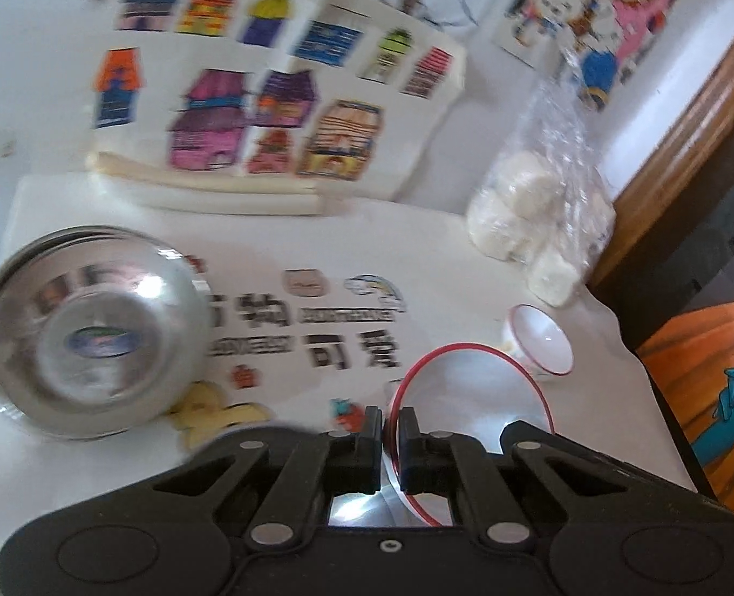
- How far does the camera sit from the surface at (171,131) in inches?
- Roughly 13.1 inches.
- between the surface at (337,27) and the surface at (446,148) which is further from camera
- The surface at (446,148).
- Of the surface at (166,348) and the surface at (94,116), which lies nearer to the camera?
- The surface at (166,348).
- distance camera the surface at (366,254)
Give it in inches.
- Roughly 16.1 inches.
